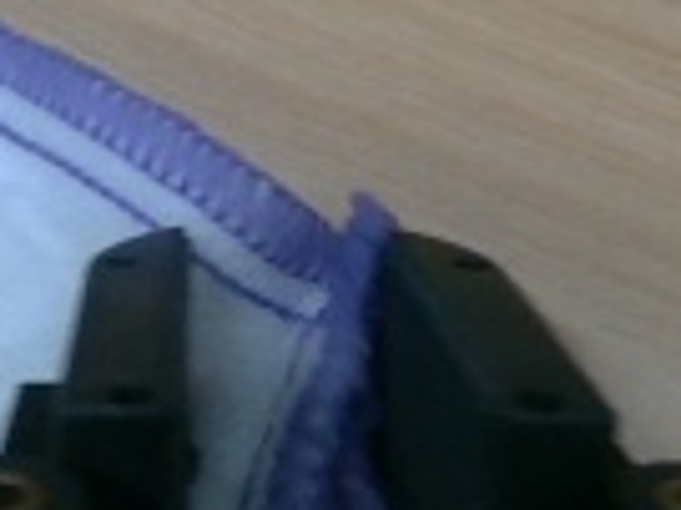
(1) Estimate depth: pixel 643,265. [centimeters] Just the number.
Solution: 12.4
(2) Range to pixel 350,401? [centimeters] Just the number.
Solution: 9.4
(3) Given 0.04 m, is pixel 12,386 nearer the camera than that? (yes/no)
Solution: no
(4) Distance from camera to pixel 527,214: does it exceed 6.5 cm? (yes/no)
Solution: yes
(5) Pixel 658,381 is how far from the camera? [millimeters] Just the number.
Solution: 117
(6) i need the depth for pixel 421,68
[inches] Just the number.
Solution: 5.4
